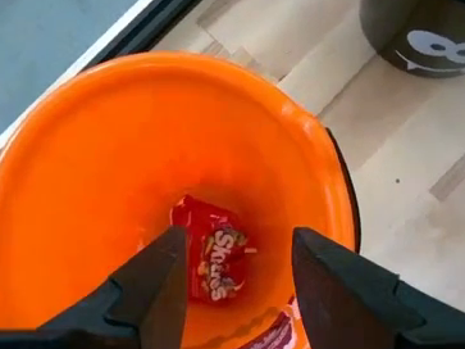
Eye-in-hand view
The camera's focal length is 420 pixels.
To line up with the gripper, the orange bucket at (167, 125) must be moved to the right in this image.
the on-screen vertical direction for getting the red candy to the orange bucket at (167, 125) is up
